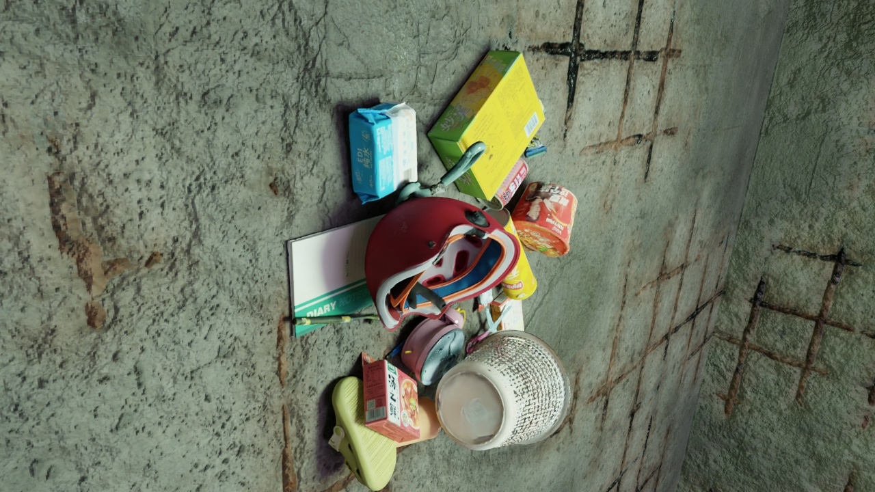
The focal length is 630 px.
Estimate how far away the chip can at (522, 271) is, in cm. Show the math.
Edge pixels: (503, 209), (522, 299)
Real span across the view ≈ 18.3 cm
Span in pixels = √((522 - 503)² + (299 - 209)²) = 92 px
Distance = focal length · real span / span in pixels = 630 · 18.3 / 92 = 125.3 cm
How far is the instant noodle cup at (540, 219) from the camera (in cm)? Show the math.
Edge pixels: (548, 183), (548, 256)
Real span across the view ≈ 14.7 cm
Span in pixels = 256 - 183 = 73 px
Distance = focal length · real span / span in pixels = 630 · 14.7 / 73 = 126.9 cm
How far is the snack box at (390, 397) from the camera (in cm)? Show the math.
Edge pixels: (388, 361), (392, 439)
Real span across the view ≈ 13.0 cm
Span in pixels = √((392 - 388)² + (439 - 361)²) = 78 px
Distance = focal length · real span / span in pixels = 630 · 13.0 / 78 = 105.0 cm
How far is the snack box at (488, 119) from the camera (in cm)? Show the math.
Edge pixels: (523, 55), (444, 166)
Real span across the view ≈ 23.5 cm
Span in pixels = √((523 - 444)² + (166 - 55)²) = 136 px
Distance = focal length · real span / span in pixels = 630 · 23.5 / 136 = 108.9 cm
